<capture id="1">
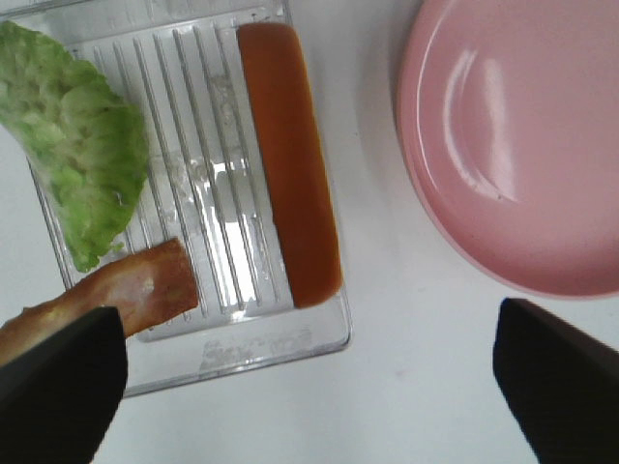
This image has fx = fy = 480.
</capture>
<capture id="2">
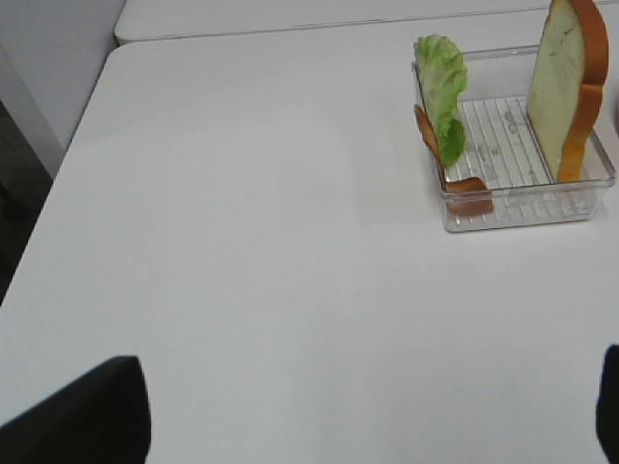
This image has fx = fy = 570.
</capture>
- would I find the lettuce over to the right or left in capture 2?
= right
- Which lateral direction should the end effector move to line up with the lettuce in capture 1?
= left
